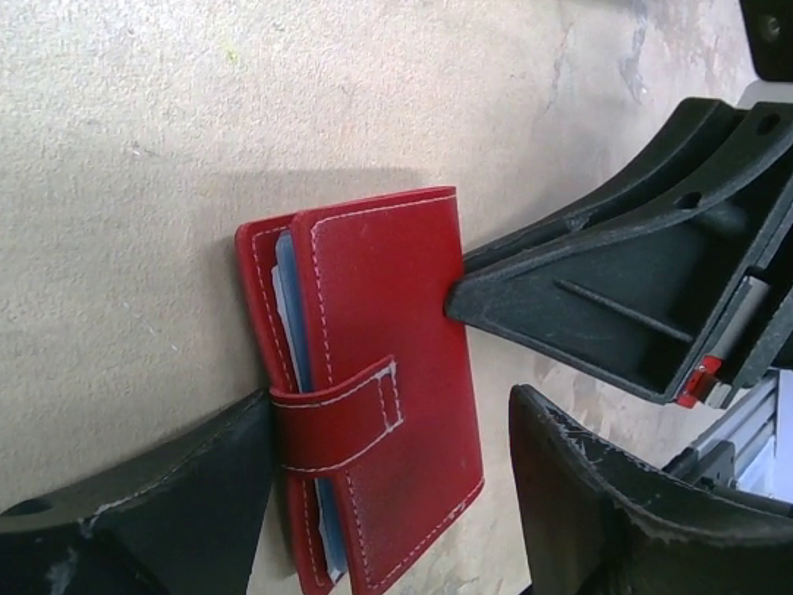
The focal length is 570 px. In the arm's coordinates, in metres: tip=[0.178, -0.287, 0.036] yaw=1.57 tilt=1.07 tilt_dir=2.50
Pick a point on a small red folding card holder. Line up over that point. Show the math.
Small red folding card holder: pixel (384, 425)
Spot straight below the gripper: (381, 396)
Gap right in the picture ≈ 0.002 m
Gap up in the picture ≈ -0.008 m
Picture right, in the arm's axes = (cos(yaw), sin(yaw)) = (cos(1.57), sin(1.57)) = (0.001, 1.000)
Picture up, in the arm's axes = (-sin(yaw), cos(yaw)) = (-1.000, 0.001)
Move = gap right × picture right + gap up × picture up = 0.002 × (0.001, 1.000) + (-0.008) × (-1.000, 0.001) = (0.008, 0.002) m
New position = tip + move = (0.178, -0.287) + (0.008, 0.002) = (0.186, -0.285) m
Distance to move = √(0.008² + 0.002²) = 0.008 m
Lined up already (within 0.02 m)? 0.008 < 0.02, so yes
